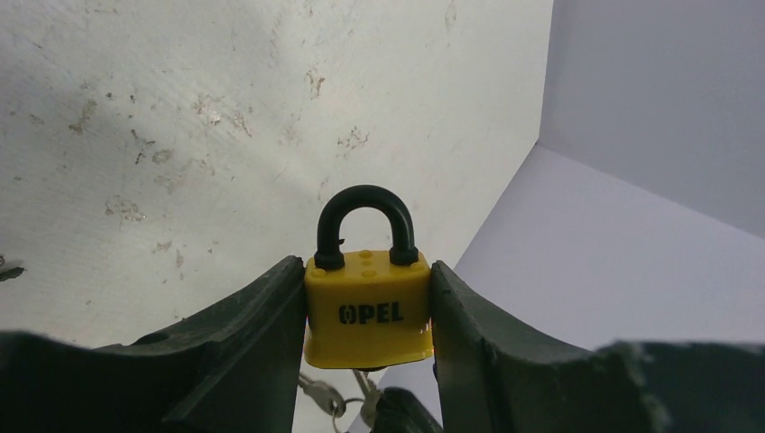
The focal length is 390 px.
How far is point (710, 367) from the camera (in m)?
0.032
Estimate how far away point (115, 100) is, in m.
0.167
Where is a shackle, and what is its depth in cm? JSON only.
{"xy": [362, 196], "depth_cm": 13.5}
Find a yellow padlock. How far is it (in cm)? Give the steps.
Position in the image: (367, 331)
Edge pixels: (368, 185), (368, 369)
Size in pixels = 369 − 185 = 184 px
True size ≈ 6.4 cm
Depth = focal length × true size ÷ size in pixels = 390 × 6.4 ÷ 184 = 13.6 cm
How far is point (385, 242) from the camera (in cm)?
45.7
